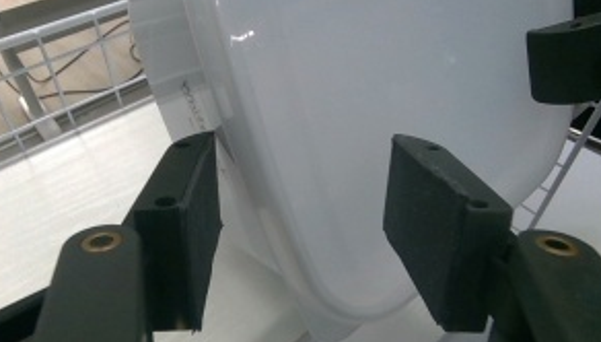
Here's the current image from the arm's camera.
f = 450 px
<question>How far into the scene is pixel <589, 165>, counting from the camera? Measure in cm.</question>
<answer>About 49.6cm.</answer>
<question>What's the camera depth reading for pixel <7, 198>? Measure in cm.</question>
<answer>About 18.8cm.</answer>
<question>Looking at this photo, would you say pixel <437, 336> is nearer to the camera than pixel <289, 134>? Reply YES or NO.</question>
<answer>NO.</answer>
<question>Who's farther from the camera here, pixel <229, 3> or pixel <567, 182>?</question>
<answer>Pixel <567, 182>, by depth.</answer>
